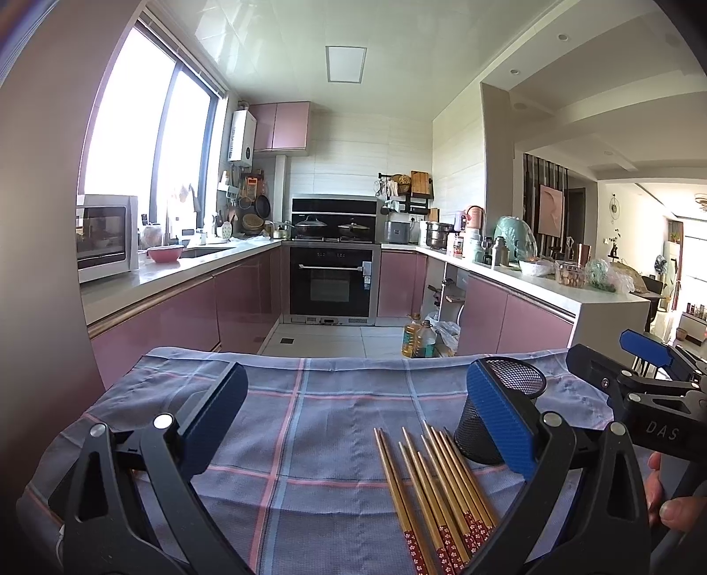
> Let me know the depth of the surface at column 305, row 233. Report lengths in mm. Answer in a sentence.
In this image, the depth of the surface at column 305, row 233 is roughly 2588 mm.
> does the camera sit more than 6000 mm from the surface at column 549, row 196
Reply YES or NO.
NO.
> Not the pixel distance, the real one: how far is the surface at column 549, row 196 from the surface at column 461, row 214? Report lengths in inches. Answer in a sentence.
distance from the surface at column 549, row 196 to the surface at column 461, row 214 is roughly 89.5 in
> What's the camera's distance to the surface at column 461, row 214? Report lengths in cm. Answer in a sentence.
Looking through the camera, the surface at column 461, row 214 is about 199.6 cm away.
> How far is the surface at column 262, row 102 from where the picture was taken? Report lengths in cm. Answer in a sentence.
From where the picture was taken, the surface at column 262, row 102 is about 231.5 cm away.
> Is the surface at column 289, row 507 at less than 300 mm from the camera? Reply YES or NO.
YES.
